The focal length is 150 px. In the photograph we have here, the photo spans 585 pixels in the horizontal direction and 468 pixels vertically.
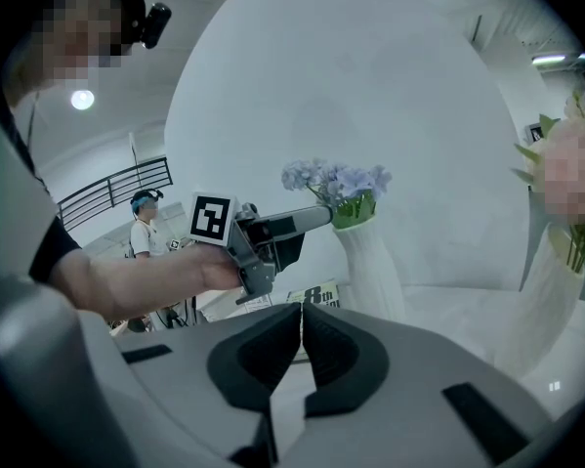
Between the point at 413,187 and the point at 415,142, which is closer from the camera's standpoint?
the point at 415,142

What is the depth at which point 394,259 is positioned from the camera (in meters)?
0.32

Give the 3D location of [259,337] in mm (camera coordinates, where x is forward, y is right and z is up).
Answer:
(64, -17, -51)

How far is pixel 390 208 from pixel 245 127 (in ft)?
1.92

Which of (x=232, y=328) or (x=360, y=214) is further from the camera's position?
(x=360, y=214)

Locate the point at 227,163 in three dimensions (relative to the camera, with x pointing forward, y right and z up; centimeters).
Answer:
(70.5, -35.2, 37.2)

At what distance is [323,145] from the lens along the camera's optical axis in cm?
32.8

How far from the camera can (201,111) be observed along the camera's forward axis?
0.72 meters

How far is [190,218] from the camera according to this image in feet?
0.58

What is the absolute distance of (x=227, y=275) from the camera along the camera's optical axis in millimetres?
191

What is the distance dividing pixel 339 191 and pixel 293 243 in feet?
0.37

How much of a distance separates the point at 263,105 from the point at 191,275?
1.750ft

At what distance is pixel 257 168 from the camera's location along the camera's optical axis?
0.55m

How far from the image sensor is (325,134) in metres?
0.31

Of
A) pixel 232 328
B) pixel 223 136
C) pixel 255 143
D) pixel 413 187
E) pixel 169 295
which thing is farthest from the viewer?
pixel 223 136

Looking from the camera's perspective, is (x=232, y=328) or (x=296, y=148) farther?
(x=296, y=148)

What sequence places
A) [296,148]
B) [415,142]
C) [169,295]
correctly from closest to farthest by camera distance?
[169,295], [415,142], [296,148]

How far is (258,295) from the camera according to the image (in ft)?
0.66

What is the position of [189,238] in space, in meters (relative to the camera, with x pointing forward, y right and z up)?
(0.176, -0.137, -0.007)

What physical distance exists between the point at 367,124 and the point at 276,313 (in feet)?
1.17

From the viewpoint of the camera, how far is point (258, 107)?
0.41m

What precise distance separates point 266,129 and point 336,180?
1.355 ft

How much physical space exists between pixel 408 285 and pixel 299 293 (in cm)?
33.1
